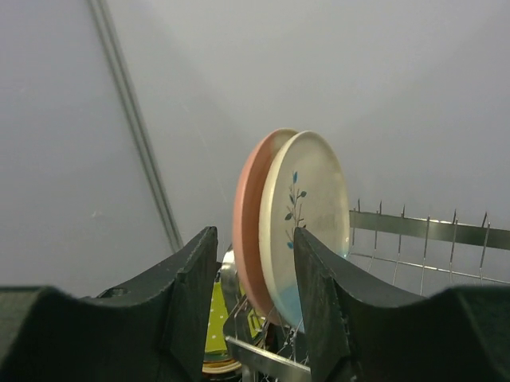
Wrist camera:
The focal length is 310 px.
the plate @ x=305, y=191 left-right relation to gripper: right
